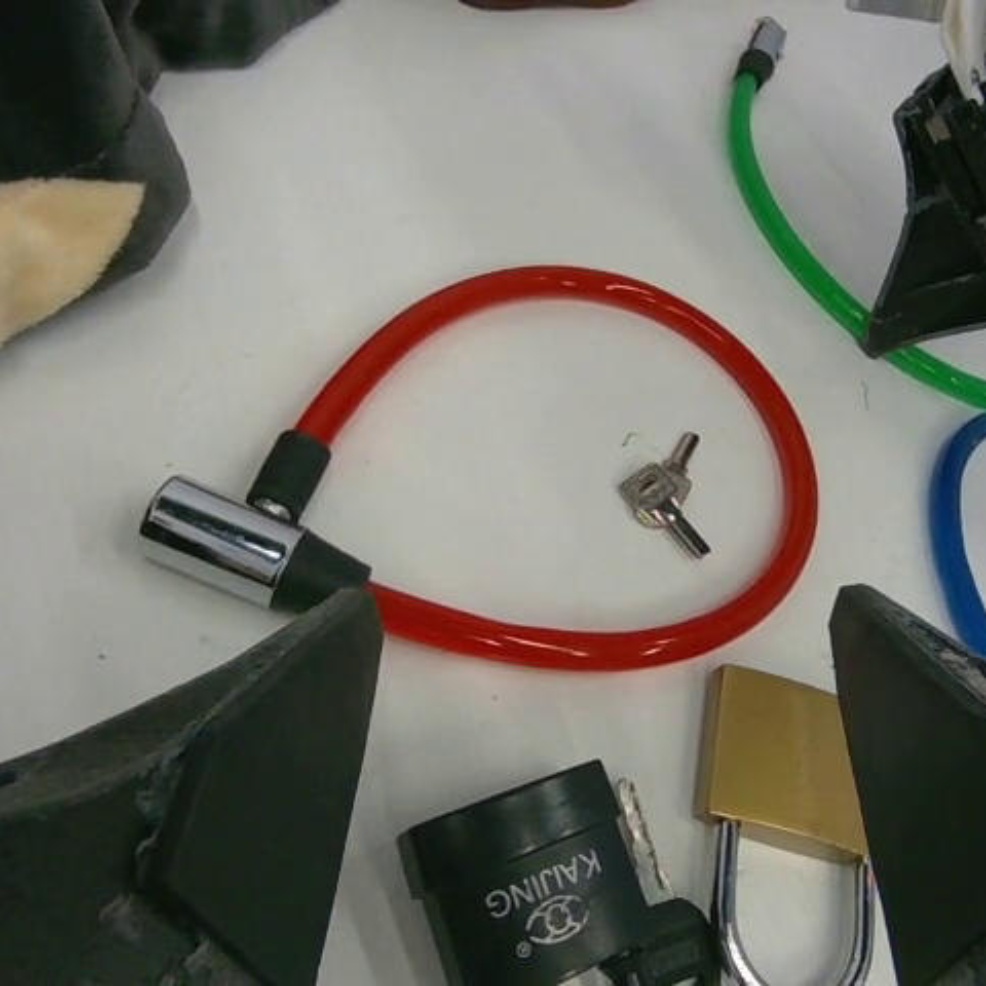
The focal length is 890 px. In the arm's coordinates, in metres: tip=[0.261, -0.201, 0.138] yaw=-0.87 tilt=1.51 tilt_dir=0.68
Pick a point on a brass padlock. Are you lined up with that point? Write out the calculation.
Brass padlock: pixel (777, 795)
Going straight down, the gripper lands at: (436, 814)
Gap right in the picture ≈ 0.100 m
Gap up in the picture ≈ 0.011 m
Picture right, in the arm's axes = (cos(yaw), sin(yaw)) = (cos(-0.87), sin(-0.87)) = (0.645, -0.764)
Picture up, in the arm's axes = (-sin(yaw), cos(yaw)) = (0.764, 0.645)
Move = gap right × picture right + gap up × picture up = 0.100 × (0.645, -0.764) + 0.011 × (0.764, 0.645) = (0.073, -0.069) m
Goal = tip + move = (0.261, -0.201) + (0.073, -0.069) = (0.334, -0.270) m
Length of the move = √(0.073² + (-0.069)²) = 0.100 m
Lined up (within 0.02 m)? 0.100 ≥ 0.02, so no
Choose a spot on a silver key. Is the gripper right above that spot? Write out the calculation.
Silver key: pixel (658, 491)
Going straight down, the gripper lands at: (436, 814)
Gap right in the picture ≈ 0.068 m
Gap up in the picture ≈ 0.122 m
Picture right, in the arm's axes = (cos(yaw), sin(yaw)) = (cos(-0.87), sin(-0.87)) = (0.645, -0.764)
Picture up, in the arm's axes = (-sin(yaw), cos(yaw)) = (0.764, 0.645)
Move = gap right × picture right + gap up × picture up = 0.068 × (0.645, -0.764) + 0.122 × (0.764, 0.645) = (0.137, 0.027) m
Goal = tip + move = (0.261, -0.201) + (0.137, 0.027) = (0.398, -0.174) m
Length of the move = √(0.137² + 0.027²) = 0.140 m
Lined up (within 0.02 m)? 0.140 ≥ 0.02, so no
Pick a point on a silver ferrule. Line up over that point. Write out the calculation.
Silver ferrule: pixel (216, 539)
Going straight down, the gripper lands at: (436, 814)
Gap right in the picture ≈ -0.072 m
Gap up in the picture ≈ 0.059 m
Picture right, in the arm's axes = (cos(yaw), sin(yaw)) = (cos(-0.87), sin(-0.87)) = (0.645, -0.764)
Picture up, in the arm's axes = (-sin(yaw), cos(yaw)) = (0.764, 0.645)
Move = gap right × picture right + gap up × picture up = -0.072 × (0.645, -0.764) + 0.059 × (0.764, 0.645) = (-0.001, 0.093) m
Goal = tip + move = (0.261, -0.201) + (-0.001, 0.093) = (0.260, -0.108) m
Length of the move = √((-0.001)² + 0.093²) = 0.093 m
Already lined up (within 0.02 m)? 0.093 ≥ 0.02, so no
